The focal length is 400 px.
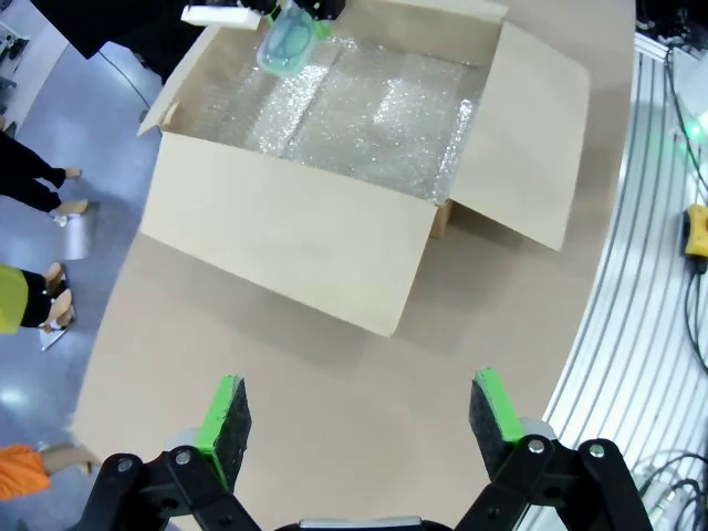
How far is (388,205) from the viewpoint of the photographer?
360 mm

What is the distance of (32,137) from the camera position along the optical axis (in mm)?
2094

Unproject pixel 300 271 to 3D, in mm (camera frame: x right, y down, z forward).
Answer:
(-52, 0, 392)

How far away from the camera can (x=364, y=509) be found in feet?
1.312

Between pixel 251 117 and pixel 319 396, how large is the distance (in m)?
0.377

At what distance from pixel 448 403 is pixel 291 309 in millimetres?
207

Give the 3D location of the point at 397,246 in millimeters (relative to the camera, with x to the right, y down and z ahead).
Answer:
(40, -23, 361)

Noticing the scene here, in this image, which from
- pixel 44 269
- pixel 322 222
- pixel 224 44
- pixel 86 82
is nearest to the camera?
pixel 322 222

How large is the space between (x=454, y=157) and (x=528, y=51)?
0.503 ft

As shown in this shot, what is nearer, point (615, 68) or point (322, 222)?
point (322, 222)

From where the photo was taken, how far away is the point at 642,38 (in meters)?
0.586

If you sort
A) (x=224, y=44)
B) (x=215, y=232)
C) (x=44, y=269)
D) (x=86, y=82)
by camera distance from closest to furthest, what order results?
(x=215, y=232) < (x=224, y=44) < (x=44, y=269) < (x=86, y=82)

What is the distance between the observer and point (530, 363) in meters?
0.396

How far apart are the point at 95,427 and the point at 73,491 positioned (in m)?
1.677

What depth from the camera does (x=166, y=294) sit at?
503mm

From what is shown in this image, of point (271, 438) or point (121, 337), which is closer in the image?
point (271, 438)

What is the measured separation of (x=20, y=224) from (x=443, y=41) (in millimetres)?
2671

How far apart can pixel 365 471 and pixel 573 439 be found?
0.313 m

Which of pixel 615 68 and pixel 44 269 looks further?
pixel 44 269

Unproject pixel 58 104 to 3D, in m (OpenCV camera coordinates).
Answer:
(-2.077, -1.173, 2.094)

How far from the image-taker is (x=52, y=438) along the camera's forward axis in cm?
155.2

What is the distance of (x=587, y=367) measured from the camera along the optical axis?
502 mm

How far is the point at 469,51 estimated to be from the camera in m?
0.449
